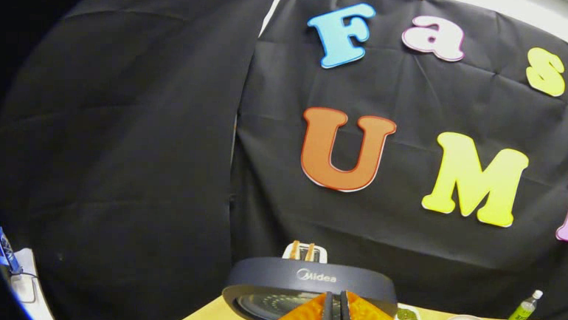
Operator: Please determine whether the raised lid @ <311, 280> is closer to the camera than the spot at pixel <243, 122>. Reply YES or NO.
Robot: YES
